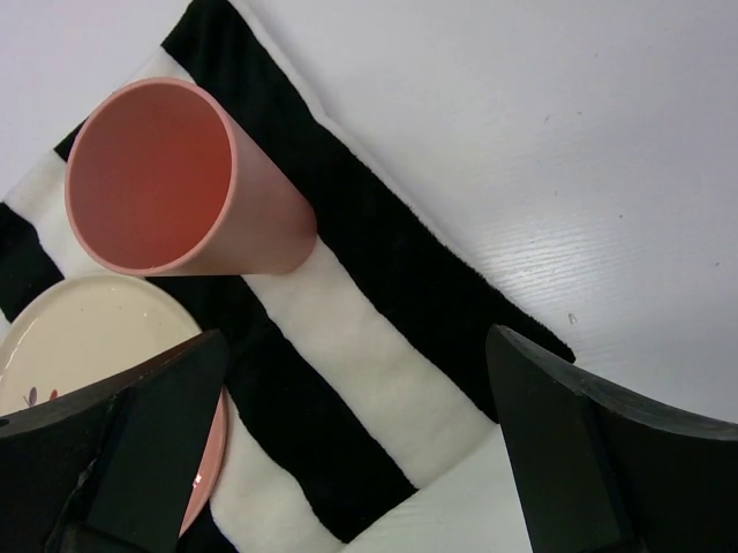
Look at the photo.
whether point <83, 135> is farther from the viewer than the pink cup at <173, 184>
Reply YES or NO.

NO

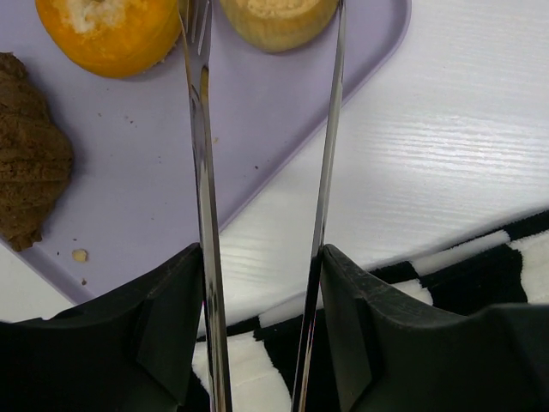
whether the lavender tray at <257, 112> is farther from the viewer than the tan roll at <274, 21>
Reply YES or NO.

YES

